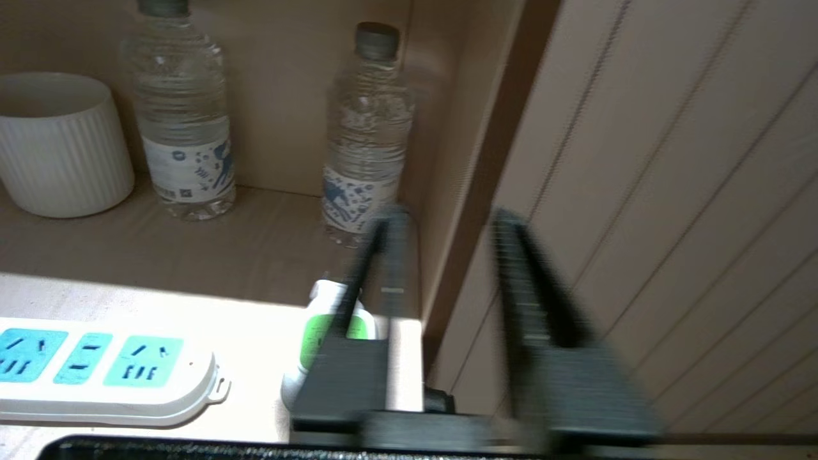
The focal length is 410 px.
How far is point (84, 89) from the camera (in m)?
0.352
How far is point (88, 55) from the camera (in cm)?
33.7
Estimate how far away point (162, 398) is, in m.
0.234
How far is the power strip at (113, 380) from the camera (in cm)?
24.7
